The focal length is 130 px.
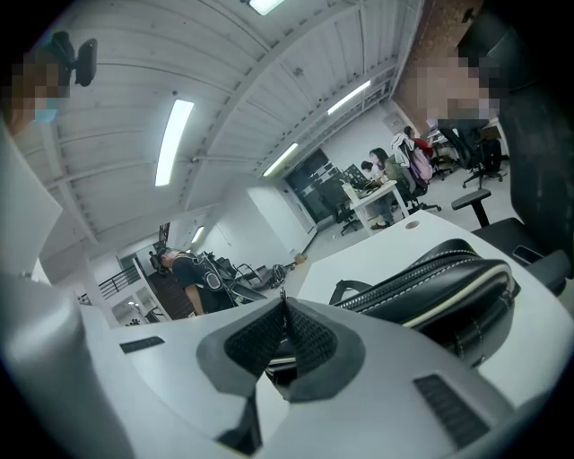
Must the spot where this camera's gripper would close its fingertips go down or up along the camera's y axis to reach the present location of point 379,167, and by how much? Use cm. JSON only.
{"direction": "up", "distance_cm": 96.5}

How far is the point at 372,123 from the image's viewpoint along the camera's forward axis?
286.0 centimetres

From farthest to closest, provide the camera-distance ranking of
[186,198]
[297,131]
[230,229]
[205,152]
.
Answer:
1. [230,229]
2. [297,131]
3. [186,198]
4. [205,152]

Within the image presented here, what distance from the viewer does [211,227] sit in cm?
443.8

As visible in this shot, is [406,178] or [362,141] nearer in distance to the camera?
[406,178]

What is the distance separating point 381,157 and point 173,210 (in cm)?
404.5

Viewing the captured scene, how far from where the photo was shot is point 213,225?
4.357 metres

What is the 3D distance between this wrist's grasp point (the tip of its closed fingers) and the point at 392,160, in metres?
2.146

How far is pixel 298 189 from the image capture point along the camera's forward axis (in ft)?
15.728

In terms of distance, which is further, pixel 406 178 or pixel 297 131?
pixel 297 131

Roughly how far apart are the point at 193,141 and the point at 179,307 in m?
4.750

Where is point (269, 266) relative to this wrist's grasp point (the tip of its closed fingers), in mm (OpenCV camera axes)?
(-468, 924, 3683)

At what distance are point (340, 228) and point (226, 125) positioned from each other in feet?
11.540

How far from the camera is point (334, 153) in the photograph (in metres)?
3.734

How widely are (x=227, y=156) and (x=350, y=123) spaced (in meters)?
3.621

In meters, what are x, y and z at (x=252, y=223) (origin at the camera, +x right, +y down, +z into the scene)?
(-0.895, -0.239, 3.531)

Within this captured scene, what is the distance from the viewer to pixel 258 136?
2458mm

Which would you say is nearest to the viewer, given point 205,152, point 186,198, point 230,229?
point 205,152

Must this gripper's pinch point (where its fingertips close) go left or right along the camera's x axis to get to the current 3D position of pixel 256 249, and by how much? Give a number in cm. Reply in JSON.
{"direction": "left", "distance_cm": 85.3}

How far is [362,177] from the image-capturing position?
1.352m

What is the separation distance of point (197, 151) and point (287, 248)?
9.099ft

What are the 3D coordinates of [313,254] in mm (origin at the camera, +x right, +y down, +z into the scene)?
(677, 534, 3284)

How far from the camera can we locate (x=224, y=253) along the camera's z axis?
14.969 ft

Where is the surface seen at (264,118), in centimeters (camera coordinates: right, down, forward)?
(-40.5, -210.5, 204.6)

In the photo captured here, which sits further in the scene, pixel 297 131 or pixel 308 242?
pixel 308 242

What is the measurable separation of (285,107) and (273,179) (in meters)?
2.666

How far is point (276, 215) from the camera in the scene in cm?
368.9
